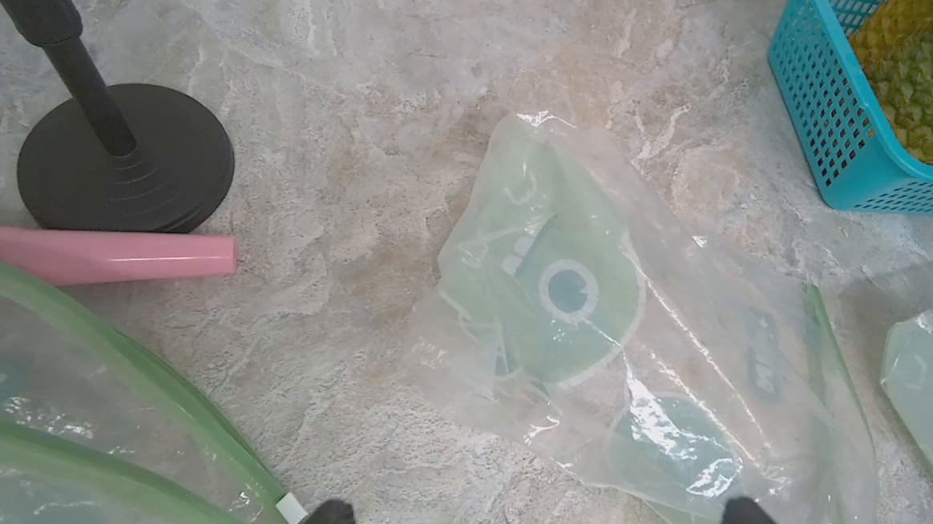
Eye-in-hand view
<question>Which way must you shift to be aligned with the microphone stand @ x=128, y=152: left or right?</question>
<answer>Left.</answer>
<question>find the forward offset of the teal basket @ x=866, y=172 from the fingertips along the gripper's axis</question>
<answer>13.7 in.</answer>
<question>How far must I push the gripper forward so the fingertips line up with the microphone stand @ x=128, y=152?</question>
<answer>9.7 in.</answer>
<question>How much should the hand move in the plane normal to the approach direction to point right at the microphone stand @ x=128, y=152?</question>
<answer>Left by 9.9 in / down by 1.2 in.</answer>
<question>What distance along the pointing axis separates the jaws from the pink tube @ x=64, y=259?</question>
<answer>7.2 in.</answer>
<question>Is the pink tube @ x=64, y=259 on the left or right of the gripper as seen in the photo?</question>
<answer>Left.</answer>
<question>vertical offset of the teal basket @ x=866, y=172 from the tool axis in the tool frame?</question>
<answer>Down by 3.5 in.</answer>
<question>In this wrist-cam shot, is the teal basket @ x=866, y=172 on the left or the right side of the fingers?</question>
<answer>Right.</answer>
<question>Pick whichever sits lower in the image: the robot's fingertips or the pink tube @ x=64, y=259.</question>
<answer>The robot's fingertips.</answer>
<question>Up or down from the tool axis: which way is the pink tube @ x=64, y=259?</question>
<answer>Down.</answer>
